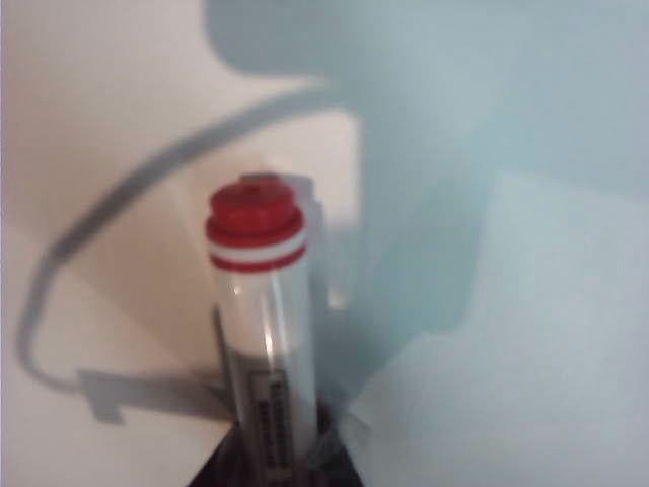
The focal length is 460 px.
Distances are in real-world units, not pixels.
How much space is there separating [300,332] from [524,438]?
0.174ft

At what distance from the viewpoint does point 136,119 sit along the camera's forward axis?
77 mm

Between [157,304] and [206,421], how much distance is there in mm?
34

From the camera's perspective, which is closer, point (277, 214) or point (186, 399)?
point (277, 214)

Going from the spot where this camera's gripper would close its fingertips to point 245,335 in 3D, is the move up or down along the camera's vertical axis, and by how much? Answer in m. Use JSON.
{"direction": "up", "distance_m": 0.022}

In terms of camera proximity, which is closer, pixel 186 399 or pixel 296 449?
pixel 296 449

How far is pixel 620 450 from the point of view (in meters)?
0.091

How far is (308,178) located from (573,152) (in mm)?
40

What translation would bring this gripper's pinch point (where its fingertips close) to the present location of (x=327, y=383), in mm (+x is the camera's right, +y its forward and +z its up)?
(8, 2, 7)

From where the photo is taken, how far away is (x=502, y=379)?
0.088 metres

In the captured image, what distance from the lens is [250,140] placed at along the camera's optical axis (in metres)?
0.075

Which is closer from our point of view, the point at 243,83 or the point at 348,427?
the point at 243,83

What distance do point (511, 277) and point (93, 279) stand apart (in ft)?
0.268

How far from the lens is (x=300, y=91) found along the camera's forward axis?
0.229ft

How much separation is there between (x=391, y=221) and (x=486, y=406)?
0.145ft

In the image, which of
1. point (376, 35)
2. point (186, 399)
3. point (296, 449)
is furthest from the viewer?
point (186, 399)

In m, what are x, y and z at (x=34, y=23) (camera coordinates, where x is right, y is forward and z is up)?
(-0.047, 0.073, 0.034)

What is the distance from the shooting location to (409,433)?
0.328 ft

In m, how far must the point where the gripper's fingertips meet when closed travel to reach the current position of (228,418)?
0.021

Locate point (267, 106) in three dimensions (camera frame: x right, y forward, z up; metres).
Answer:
(-0.010, 0.072, 0.021)

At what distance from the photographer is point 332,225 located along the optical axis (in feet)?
0.261

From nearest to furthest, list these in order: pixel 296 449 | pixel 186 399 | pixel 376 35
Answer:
pixel 376 35 < pixel 296 449 < pixel 186 399

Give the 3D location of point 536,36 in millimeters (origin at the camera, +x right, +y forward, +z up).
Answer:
(27, 60, 27)

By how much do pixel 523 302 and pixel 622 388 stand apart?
2.6 cm

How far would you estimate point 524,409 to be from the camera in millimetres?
90

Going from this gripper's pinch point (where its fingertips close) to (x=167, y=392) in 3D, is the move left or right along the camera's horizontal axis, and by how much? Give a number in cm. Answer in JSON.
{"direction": "left", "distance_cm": 2.9}

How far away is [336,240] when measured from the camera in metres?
0.081
